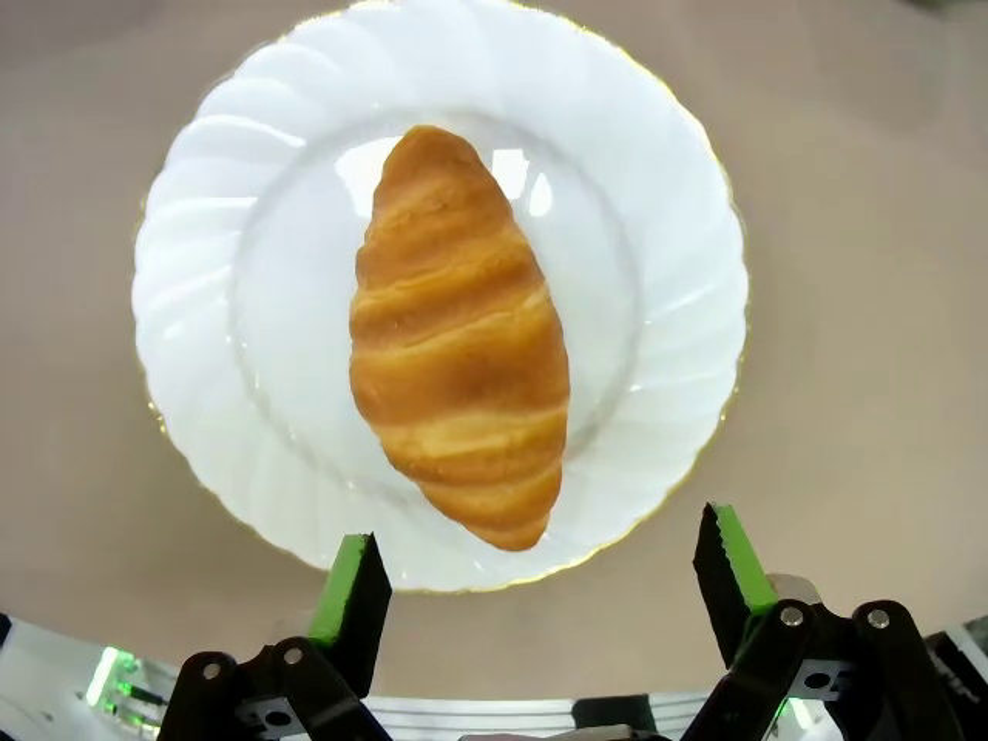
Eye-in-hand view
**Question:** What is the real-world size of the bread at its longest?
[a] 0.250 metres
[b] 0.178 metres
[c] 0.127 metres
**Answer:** c

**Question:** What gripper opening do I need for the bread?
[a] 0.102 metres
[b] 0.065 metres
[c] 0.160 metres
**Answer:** b

